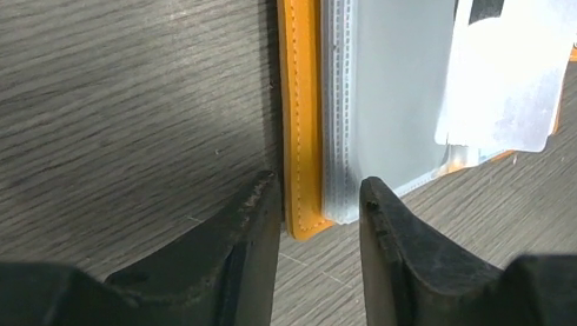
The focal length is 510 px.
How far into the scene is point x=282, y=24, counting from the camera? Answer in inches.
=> It's 5.4 in away.
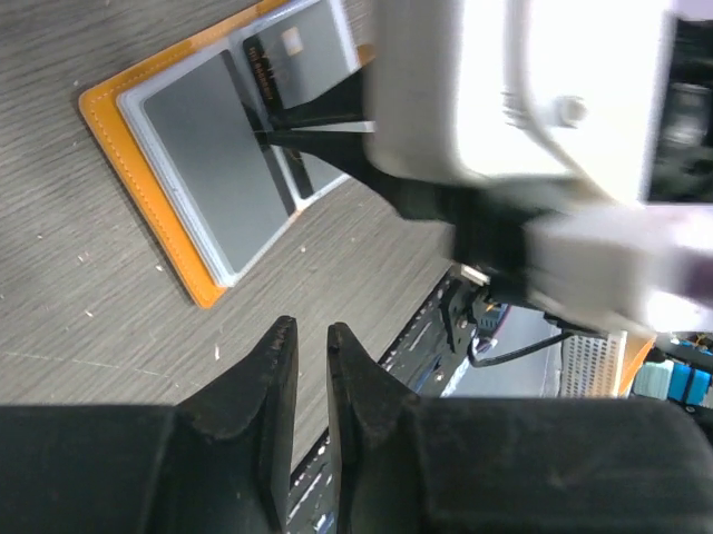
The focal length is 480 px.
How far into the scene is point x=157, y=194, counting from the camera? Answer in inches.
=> It's 7.5 in away.
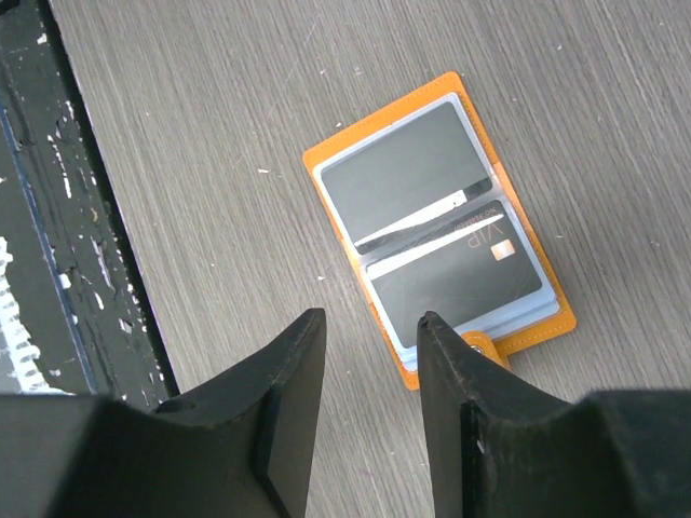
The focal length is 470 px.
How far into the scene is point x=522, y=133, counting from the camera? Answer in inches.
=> It's 10.0 in away.
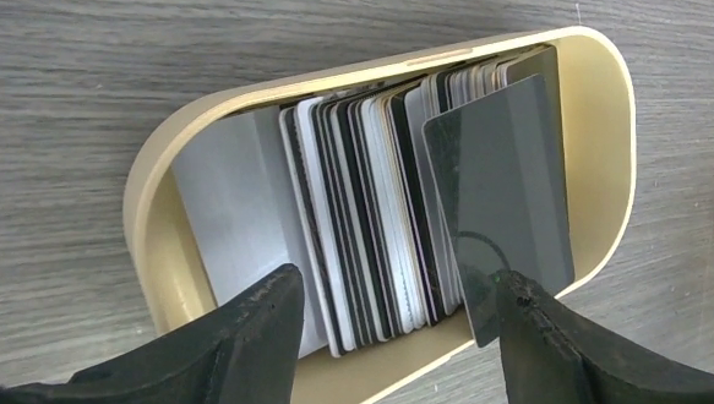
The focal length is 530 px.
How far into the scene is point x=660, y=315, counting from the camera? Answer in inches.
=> It's 12.8 in away.
